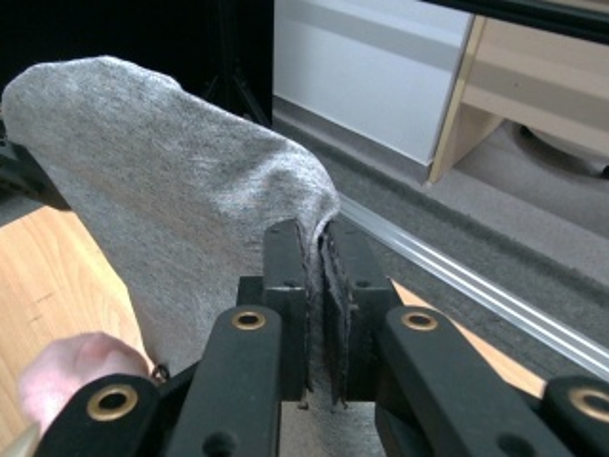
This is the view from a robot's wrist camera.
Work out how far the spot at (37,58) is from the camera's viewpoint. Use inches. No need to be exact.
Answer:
45 inches
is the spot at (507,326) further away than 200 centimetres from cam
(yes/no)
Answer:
No
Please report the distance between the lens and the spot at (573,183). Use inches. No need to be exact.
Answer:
60 inches
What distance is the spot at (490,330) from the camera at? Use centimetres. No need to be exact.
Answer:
110 centimetres
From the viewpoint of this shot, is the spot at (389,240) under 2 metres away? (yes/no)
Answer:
Yes
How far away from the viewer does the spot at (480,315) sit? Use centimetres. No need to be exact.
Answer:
113 centimetres
